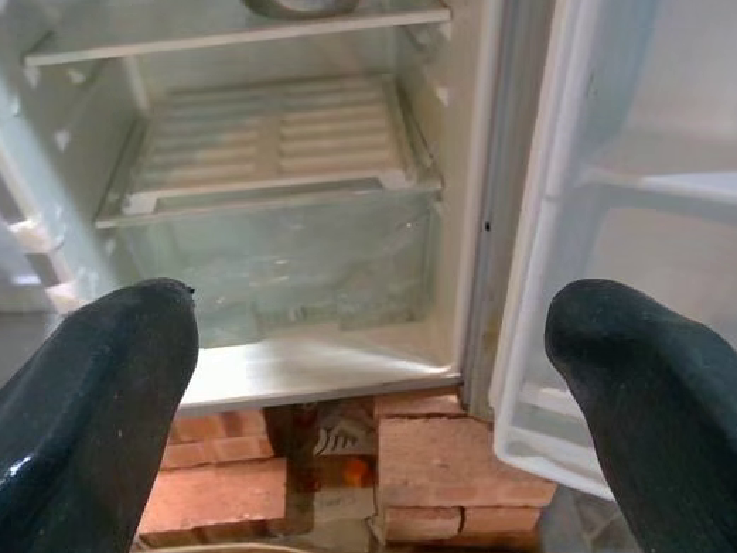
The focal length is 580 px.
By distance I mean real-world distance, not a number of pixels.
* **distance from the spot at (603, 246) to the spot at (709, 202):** 7.7 centimeters
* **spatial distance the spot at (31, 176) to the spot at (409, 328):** 48.6 centimeters
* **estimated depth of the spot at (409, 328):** 78.6 centimeters
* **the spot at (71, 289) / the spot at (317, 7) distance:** 35.7 centimeters
